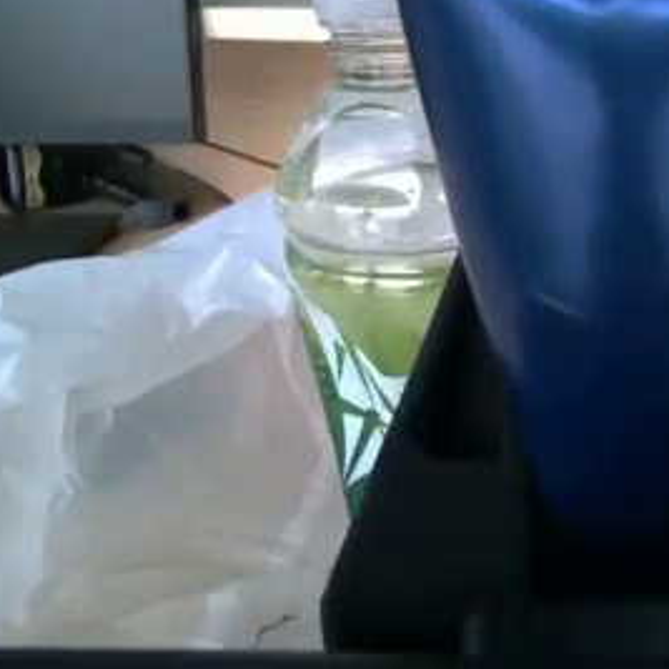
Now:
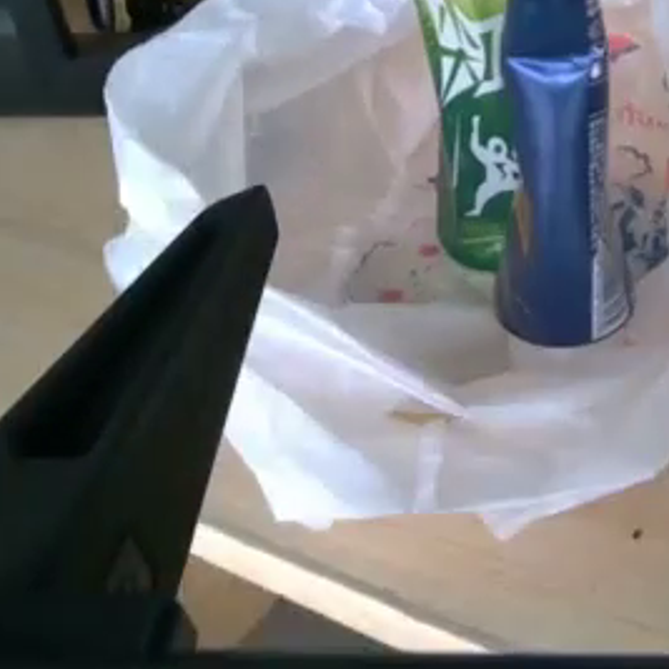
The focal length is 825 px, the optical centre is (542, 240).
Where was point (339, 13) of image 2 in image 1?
[210, 293]
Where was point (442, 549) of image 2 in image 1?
out of view
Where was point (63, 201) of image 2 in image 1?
out of view
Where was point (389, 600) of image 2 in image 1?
out of view
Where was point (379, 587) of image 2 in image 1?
out of view
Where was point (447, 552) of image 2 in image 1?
out of view
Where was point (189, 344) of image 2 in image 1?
on the gripper
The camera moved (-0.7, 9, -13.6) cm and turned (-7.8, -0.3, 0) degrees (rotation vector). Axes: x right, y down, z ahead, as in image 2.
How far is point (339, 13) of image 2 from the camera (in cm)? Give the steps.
Match in image 1: (210, 293)
Lens distortion: small
Without the rotation = (210, 293) rotated by (7.8, 0.3, 0) degrees = (215, 181)
Parallax in y = 181 - 13 = 168 px
Pixels from centre = 181 - 240 = -59 px
Depth = (focal length × move down - pixels from centre × move ahead) / parallax = (825 × 9 - (-59) × (-13.6)) / 168 = (7425 - 802.4) / 168 = 6622.6 / 168 = 39.4 cm
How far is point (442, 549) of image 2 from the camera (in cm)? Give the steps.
Match in image 1: out of view, so can't triangulate
Estimated depth ≈ 28.1 cm
